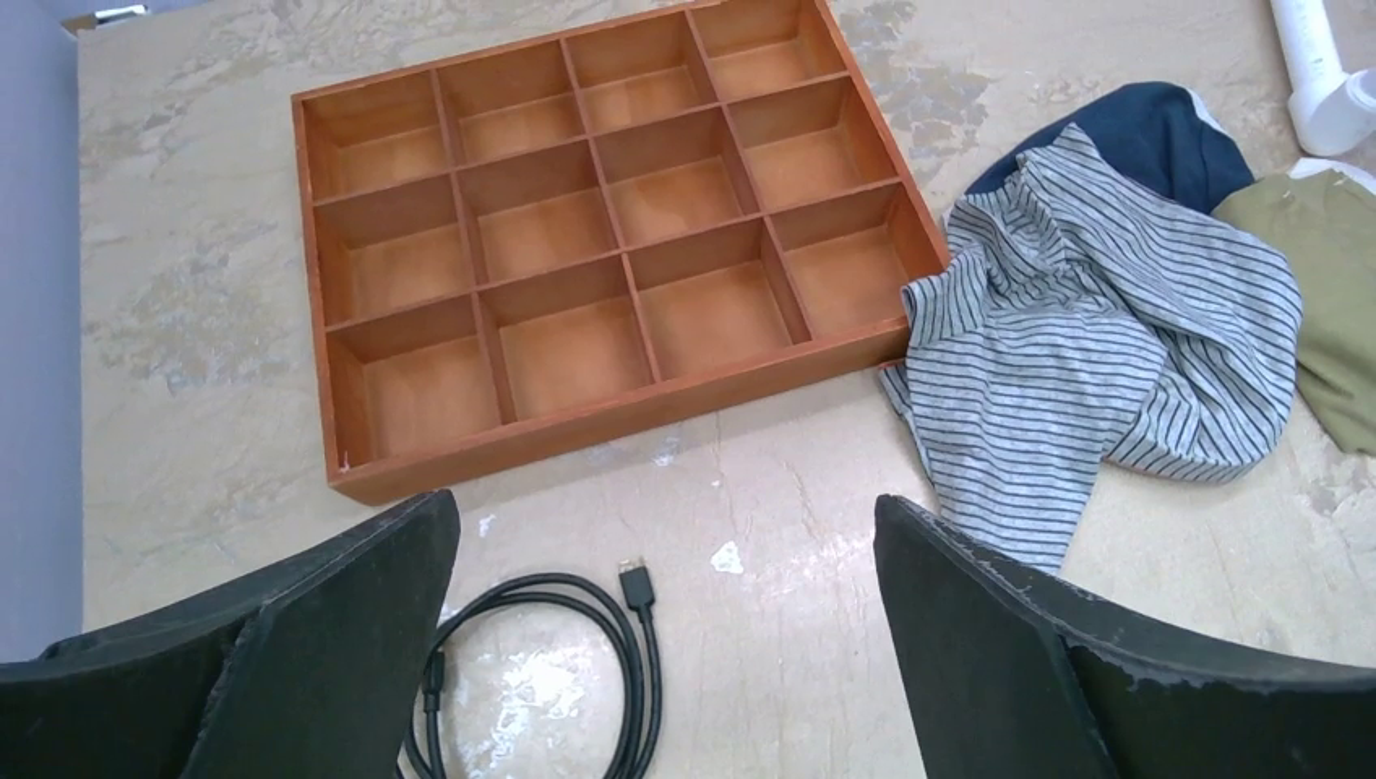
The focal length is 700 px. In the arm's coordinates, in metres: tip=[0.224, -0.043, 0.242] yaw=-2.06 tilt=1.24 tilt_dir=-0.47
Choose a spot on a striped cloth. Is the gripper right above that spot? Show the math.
Striped cloth: at (1105, 317)
Spot straight below the gripper: (694, 615)
Error right in the picture ≈ 0.227 m
Error up in the picture ≈ 0.155 m
Picture right, in the arm's axes = (cos(yaw), sin(yaw)) = (cos(-2.06), sin(-2.06)) = (-0.470, -0.883)
Picture up, in the arm's axes = (-sin(yaw), cos(yaw)) = (0.883, -0.470)
Move = error right · picture right + error up · picture up = 0.227 · (-0.470, -0.883) + 0.155 · (0.883, -0.470) = (0.030, -0.273) m
Goal = tip + move = (0.224, -0.043) + (0.030, -0.273) = (0.254, -0.316) m
Length of the move = √(0.030² + (-0.273)²) = 0.275 m
Lined up (within 0.02 m)? 0.275 ≥ 0.02, so no
